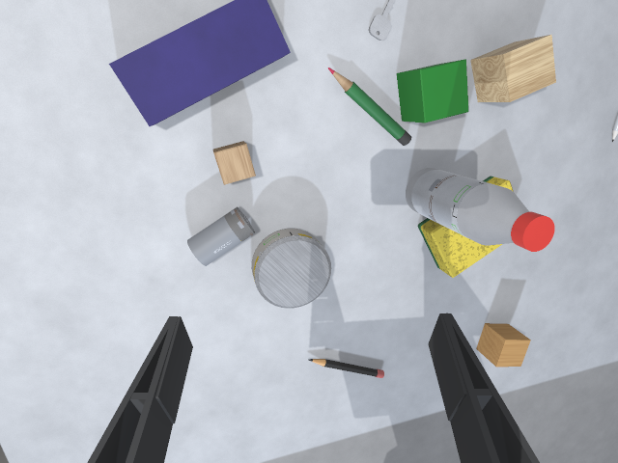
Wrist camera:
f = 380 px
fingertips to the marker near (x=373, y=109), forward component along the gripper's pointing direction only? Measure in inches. 12.2 inches
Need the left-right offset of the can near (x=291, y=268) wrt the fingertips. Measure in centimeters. 1.8 centimeters to the left
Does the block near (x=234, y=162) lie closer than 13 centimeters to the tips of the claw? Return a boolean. false
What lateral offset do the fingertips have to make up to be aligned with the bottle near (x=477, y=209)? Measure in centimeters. 15.0 centimeters to the right
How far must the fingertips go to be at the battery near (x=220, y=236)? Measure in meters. 0.274 meters
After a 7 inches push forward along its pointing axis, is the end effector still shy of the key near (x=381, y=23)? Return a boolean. true
